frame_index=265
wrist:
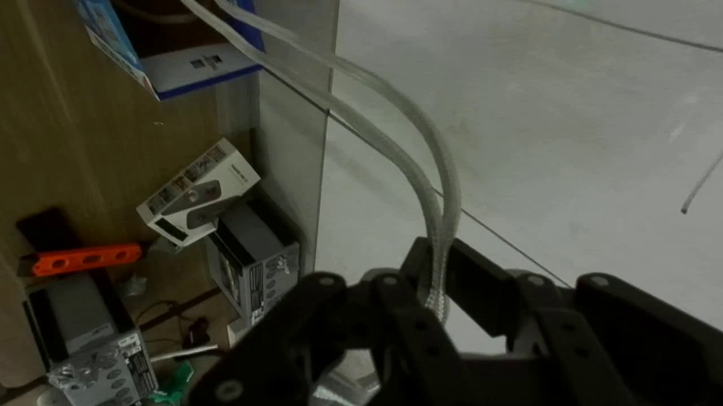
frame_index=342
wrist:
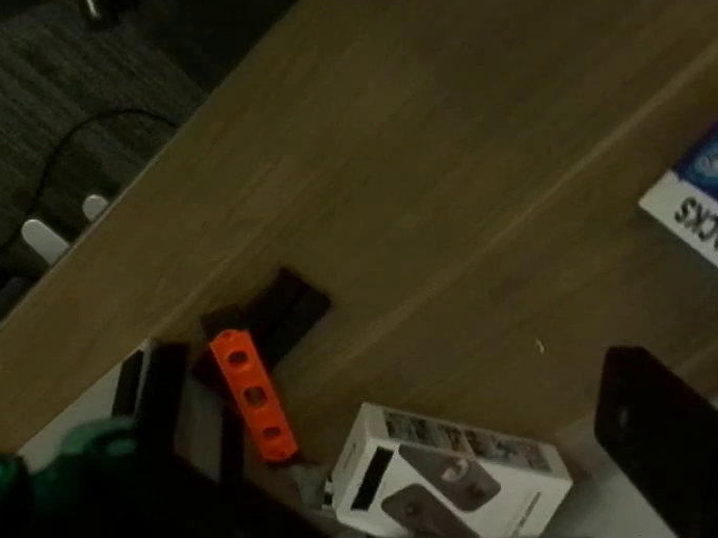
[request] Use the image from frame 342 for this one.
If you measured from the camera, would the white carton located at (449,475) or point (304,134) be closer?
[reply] Pretty sure it's point (304,134).
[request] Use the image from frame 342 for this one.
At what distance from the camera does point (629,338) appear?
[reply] Roughly 85.0 cm.
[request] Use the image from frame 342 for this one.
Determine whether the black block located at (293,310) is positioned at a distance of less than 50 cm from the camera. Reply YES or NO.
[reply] NO
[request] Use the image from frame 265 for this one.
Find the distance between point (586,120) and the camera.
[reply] Maybe 41.1 cm.
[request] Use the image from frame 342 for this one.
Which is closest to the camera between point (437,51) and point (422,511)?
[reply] The nearer one is point (437,51).
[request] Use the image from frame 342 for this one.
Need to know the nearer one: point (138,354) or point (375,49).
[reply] That's point (375,49).
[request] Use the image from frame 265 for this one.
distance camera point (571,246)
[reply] Somewhere near 47.1 cm.
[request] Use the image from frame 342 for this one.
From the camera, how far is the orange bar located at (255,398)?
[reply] Estimated at 81.2 cm.
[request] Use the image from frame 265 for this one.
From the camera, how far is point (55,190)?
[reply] Roughly 72.8 cm from the viewpoint.
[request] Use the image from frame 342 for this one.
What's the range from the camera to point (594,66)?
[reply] The camera is 69.9 cm from point (594,66).
